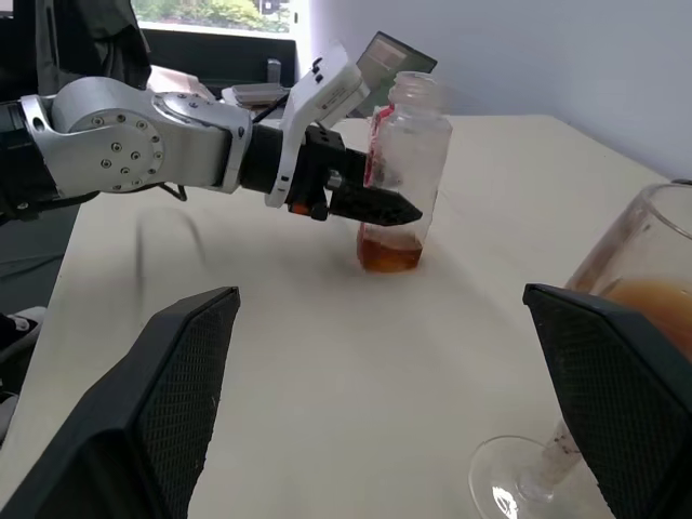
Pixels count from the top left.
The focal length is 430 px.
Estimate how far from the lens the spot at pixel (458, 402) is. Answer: 10.7 inches
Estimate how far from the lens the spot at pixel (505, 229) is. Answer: 18.0 inches
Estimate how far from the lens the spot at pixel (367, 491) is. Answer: 8.7 inches
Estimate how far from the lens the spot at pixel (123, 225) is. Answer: 15.2 inches
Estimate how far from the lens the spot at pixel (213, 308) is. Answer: 3.3 inches
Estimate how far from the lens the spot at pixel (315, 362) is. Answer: 11.2 inches
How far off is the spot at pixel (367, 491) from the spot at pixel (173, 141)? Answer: 9.4 inches
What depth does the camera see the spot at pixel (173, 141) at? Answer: 10.9 inches
